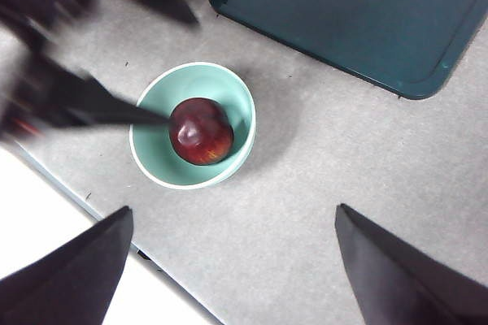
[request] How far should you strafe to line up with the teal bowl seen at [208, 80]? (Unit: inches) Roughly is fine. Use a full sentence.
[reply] Taken left-right from the claw, the teal bowl seen at [208, 80] is located 1 in left.
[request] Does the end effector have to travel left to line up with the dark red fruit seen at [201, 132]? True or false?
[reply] true
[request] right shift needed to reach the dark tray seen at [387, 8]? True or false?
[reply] true
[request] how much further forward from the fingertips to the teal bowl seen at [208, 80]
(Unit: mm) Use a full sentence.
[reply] Depth-wise, along the approach, the teal bowl seen at [208, 80] lies in front of the fingers by 243 mm.
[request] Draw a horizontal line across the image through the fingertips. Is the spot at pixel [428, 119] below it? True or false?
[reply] False.
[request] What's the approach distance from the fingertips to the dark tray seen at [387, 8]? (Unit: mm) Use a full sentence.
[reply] Along the gripper's pointing direction, the dark tray seen at [387, 8] lies ahead of the fingertips by 277 mm.
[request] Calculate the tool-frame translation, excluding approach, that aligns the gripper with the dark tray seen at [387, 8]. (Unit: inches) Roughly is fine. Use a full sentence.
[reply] Aligning the claw with the dark tray seen at [387, 8] in the gripper frame takes 6 in right and 2 in up.
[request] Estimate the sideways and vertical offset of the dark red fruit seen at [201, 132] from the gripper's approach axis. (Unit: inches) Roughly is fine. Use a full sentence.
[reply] The sideways and vertical offset from the gripper's axis to the dark red fruit seen at [201, 132] is 1 in left and 2 in down.
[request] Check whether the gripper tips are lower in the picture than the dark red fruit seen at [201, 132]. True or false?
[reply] True.
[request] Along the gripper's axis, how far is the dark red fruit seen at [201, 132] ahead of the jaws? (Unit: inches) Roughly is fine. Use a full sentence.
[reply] Only counting the approach direction, the dark red fruit seen at [201, 132] is forward of the fingertip plane by 8 in.
